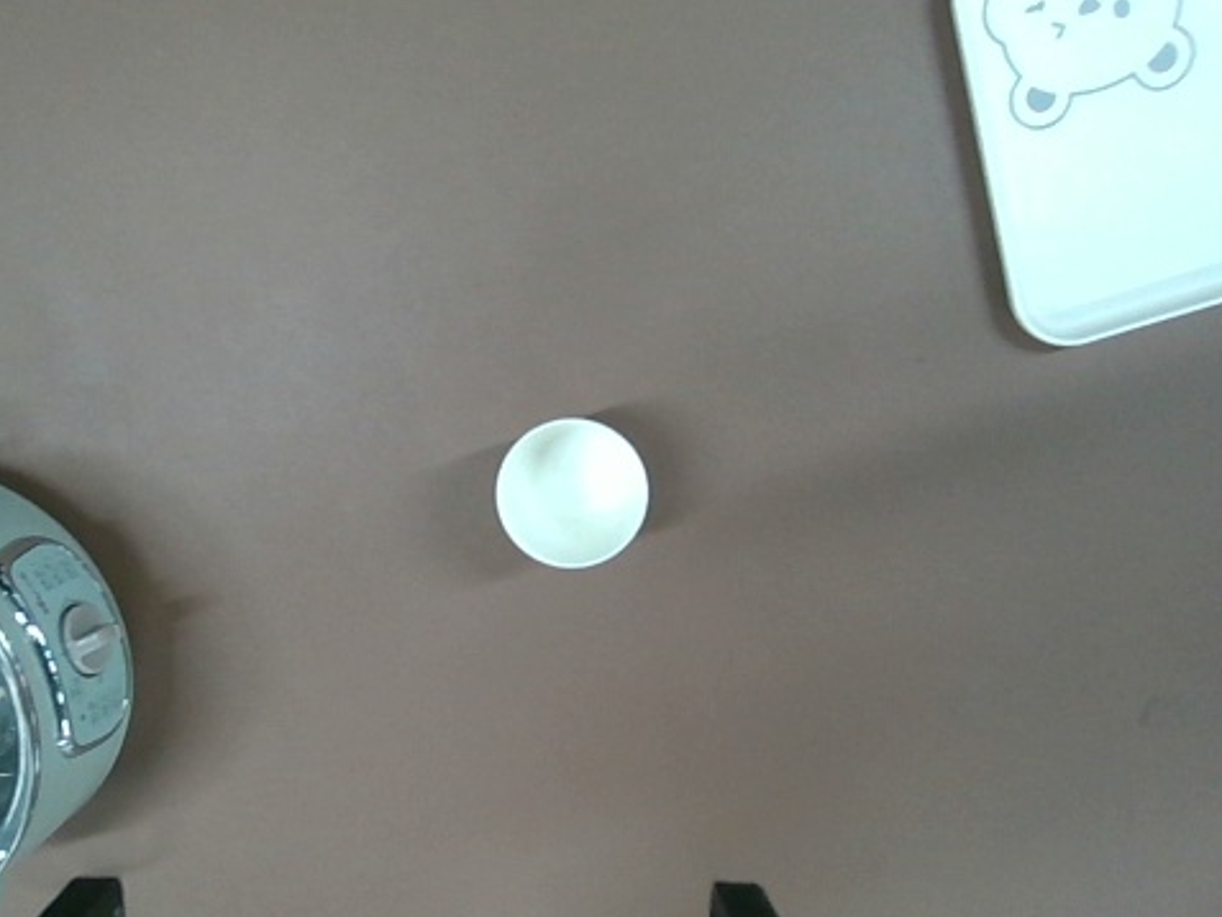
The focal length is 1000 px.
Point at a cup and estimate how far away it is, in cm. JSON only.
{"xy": [570, 487], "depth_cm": 53.0}
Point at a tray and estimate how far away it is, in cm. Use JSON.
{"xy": [1123, 57], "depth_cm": 51.7}
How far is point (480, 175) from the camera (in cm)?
55.6
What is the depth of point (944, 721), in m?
0.60
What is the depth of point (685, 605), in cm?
60.0
